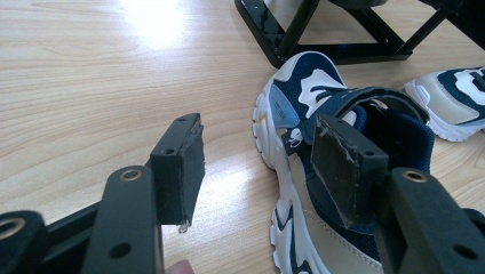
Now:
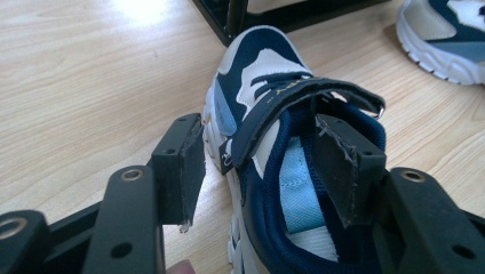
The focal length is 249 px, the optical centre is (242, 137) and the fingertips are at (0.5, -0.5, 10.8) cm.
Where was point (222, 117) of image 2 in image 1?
[283, 113]
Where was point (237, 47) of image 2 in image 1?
[295, 62]
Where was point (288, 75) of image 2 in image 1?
[341, 89]
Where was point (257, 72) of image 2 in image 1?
[315, 83]
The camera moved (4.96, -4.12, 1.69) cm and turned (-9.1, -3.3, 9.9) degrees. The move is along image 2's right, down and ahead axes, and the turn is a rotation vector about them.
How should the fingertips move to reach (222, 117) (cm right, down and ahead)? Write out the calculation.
In image 1: (283, 113)
Lens distortion: small
With the camera's turn undone = (283, 113) rotated by (9.1, 3.3, -9.9) degrees = (291, 63)
Parallax in x = 291 − 222 = 69 px
Pixels from centre = 291 − 242 = 49 px
Depth = (focal length × move right − pixels from centre × move ahead) ÷ parallax = (249 × 4.96 − 49 × 1.69) ÷ 69 = (1235.04 − 82.81) ÷ 69 = 1152.23 ÷ 69 = 16.7 cm
Right of the camera = (x − centre x) × depth ÷ focal length = (222 − 242) × 16.7 ÷ 249 = -1.3 cm
Down from the camera = (y − centre y) × depth ÷ focal length = (117 − 137) × 16.7 ÷ 249 = -1.3 cm
From the fingertips = (right, down, depth) − fingertips = (-1.3, -1.3, 16.7) − (0.5, -0.5, 10.8) = (-1.8, -0.8, 5.9) cm
Is that point where the fingertips would close? no
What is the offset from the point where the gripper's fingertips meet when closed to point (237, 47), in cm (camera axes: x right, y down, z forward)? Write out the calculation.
In image 1: (295, 62)
Lens distortion: small
With the camera's turn undone = (295, 62) rotated by (9.1, 3.3, -9.9) degrees = (296, 5)
Parallax in x = 296 − 237 = 59 px
Pixels from centre = 296 − 242 = 54 px
Depth = (focal length × move right − pixels from centre × move ahead) ÷ parallax = (249 × 4.96 − 54 × 1.69) ÷ 59 = (1235.04 − 91.26) ÷ 59 = 1143.78 ÷ 59 = 19.4 cm
Right of the camera = (x − centre x) × depth ÷ focal length = (237 − 242) × 19.4 ÷ 249 = -0.4 cm
Down from the camera = (y − centre y) × depth ÷ focal length = (47 − 137) × 19.4 ÷ 249 = -7.0 cm
From the fingertips = (right, down, depth) − fingertips = (-0.4, -7.0, 19.4) − (0.5, -0.5, 10.8) = (-0.9, -6.5, 8.6) cm
Is that point where the fingertips would close? no
